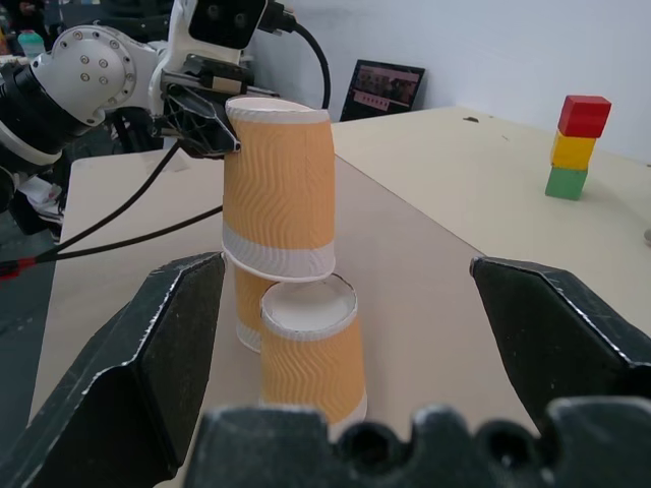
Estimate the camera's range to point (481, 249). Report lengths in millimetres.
409 millimetres or so.
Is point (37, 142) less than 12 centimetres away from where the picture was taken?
no
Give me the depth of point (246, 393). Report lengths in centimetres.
Its depth is about 26.1 centimetres.
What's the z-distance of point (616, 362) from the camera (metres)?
I'd estimate 0.058 metres.
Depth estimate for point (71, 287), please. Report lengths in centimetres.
The camera is 35.2 centimetres from point (71, 287).
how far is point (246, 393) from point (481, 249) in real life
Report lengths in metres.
Just about 0.274 metres.
